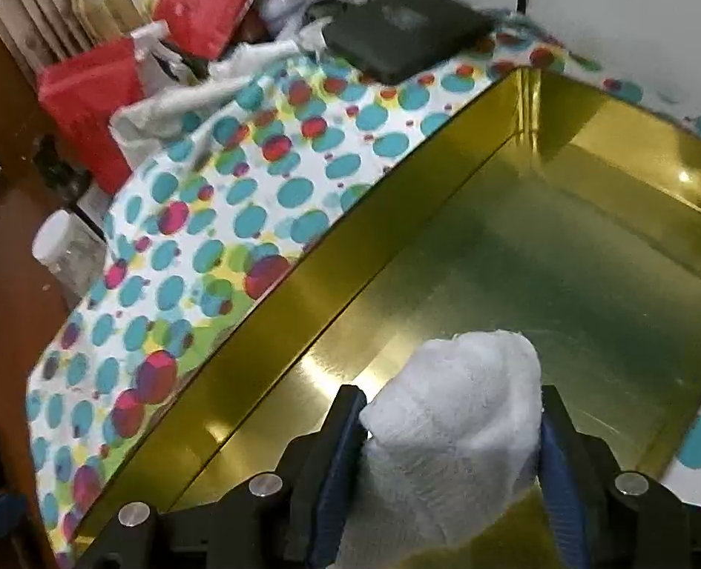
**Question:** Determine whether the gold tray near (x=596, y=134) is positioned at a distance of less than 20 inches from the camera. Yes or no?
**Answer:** Yes

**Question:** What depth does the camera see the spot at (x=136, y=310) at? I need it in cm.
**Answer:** 28.1

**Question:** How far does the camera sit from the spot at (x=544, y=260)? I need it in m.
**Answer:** 0.206

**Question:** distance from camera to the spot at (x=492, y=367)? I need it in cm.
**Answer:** 9.6

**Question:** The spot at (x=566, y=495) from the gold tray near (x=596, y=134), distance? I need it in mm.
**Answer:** 201

